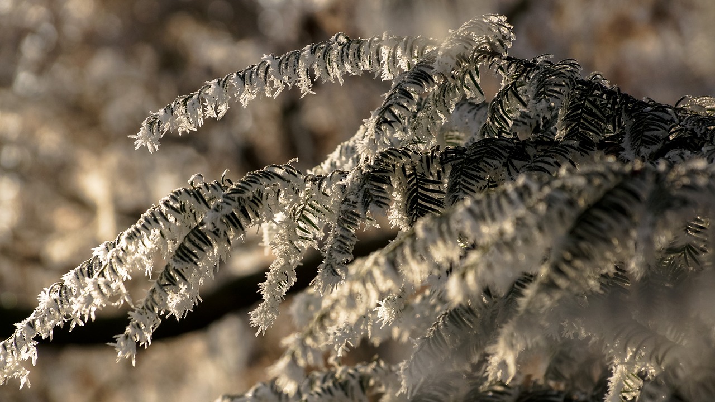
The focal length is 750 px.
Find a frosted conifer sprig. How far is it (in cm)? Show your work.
Position in the image: (284, 76)
Endpoints: (132, 137), (432, 40)
Size in the image = sqrt((432 - 132)**2 + (137 - 40)**2) = 315 px
True size ~ 17.0 cm
Distance = focal length * true size / size in the image = 750 * 17.0 / 315 = 40.5 cm
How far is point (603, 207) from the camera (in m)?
0.274
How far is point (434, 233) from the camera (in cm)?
28.9
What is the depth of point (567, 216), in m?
0.272
